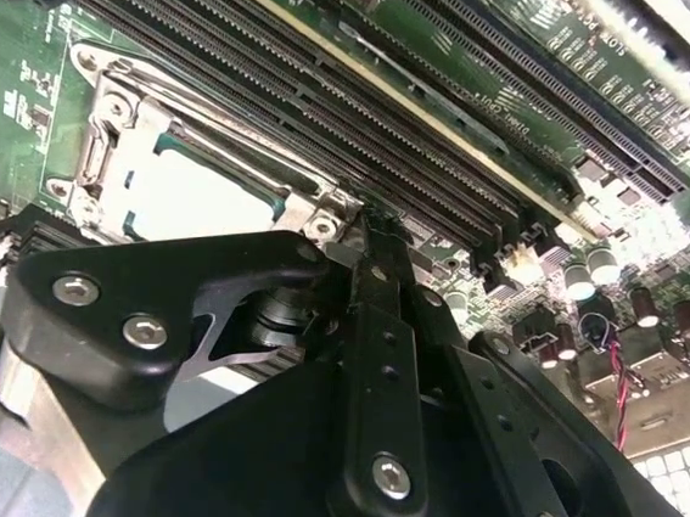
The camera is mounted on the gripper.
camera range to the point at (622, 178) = 5.2 inches
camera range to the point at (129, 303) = 2.9 inches
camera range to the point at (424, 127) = 5.0 inches
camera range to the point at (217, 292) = 3.5 inches
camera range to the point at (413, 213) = 5.9 inches
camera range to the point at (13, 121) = 6.0 inches
